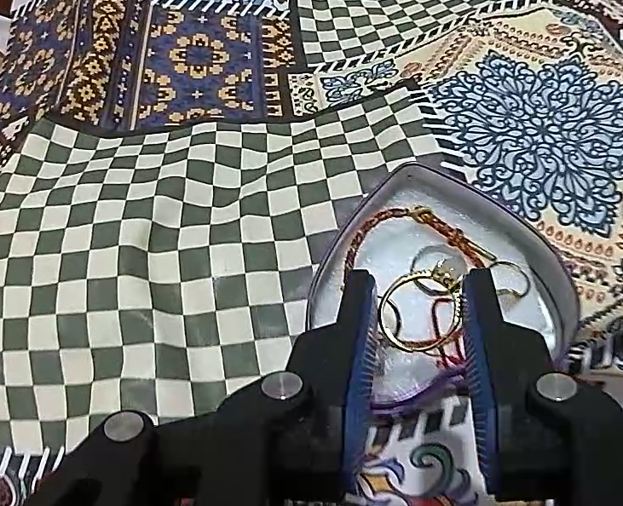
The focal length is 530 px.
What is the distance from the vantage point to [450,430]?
192 millimetres

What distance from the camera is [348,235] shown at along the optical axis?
0.200 metres

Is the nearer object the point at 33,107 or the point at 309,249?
the point at 309,249

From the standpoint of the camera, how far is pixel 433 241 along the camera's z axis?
207 millimetres

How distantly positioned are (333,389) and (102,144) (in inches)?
10.00

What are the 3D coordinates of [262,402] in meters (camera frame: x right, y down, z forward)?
(-0.009, 0.024, 0.083)

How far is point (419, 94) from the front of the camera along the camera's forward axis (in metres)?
0.287

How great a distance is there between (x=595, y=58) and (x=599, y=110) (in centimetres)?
4.7

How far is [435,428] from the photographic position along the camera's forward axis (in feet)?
0.636

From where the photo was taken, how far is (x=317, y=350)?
9.8 cm

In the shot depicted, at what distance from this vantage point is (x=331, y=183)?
249 mm

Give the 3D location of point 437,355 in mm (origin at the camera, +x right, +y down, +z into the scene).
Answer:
(43, 37, 181)

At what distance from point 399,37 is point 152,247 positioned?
0.236m

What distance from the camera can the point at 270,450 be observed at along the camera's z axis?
75 millimetres

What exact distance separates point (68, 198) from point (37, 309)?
0.203ft

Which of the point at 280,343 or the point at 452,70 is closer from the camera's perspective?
the point at 280,343

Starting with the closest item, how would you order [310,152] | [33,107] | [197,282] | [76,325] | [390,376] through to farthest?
[390,376]
[76,325]
[197,282]
[310,152]
[33,107]
